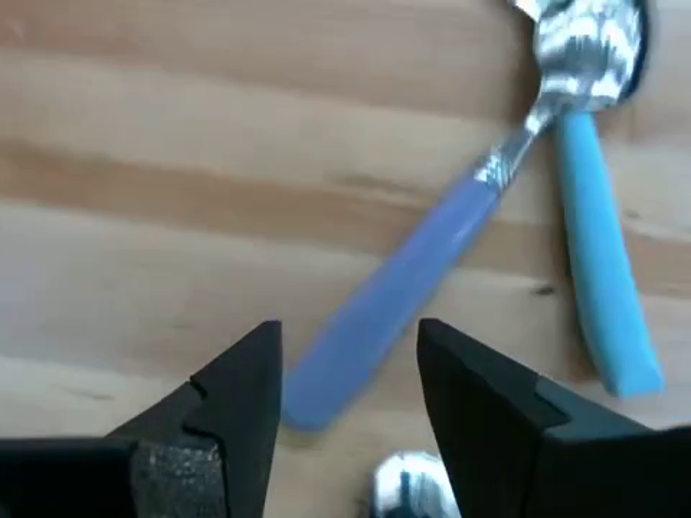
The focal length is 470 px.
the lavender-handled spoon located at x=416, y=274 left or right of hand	right
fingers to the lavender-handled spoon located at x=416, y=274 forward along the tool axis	3.1 centimetres
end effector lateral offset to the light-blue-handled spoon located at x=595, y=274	right: 7.2 centimetres
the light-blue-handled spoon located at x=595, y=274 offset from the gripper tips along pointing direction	2.9 centimetres
